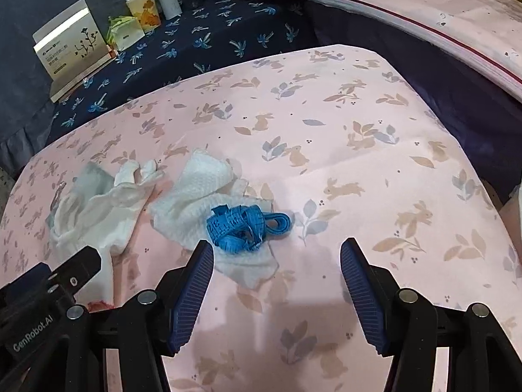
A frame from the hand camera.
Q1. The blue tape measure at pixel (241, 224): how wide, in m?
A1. 0.030 m

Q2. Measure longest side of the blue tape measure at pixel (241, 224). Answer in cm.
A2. 5.7 cm

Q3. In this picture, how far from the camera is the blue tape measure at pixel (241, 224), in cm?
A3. 16.0 cm

